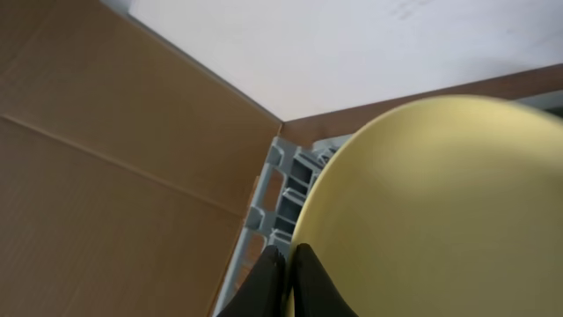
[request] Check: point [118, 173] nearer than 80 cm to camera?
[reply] Yes.
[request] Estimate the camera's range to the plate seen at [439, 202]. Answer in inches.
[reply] 5.1 in.
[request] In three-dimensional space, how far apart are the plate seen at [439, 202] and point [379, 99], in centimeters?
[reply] 33.0 cm.
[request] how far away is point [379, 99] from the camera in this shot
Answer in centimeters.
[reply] 43.2 cm.
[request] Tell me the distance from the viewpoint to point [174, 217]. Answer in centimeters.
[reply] 48.9 cm.
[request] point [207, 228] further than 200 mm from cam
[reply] Yes.
